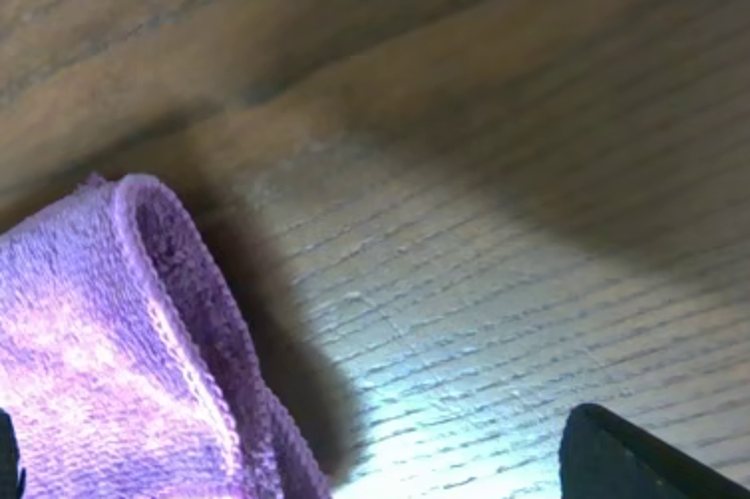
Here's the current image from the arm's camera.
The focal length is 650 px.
Along the gripper's pointing direction, how far is the fingertip plane from the cloth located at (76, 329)? approx. 40 mm
Estimate how far the cloth sits to the left or right of the gripper tips. left by 42 mm
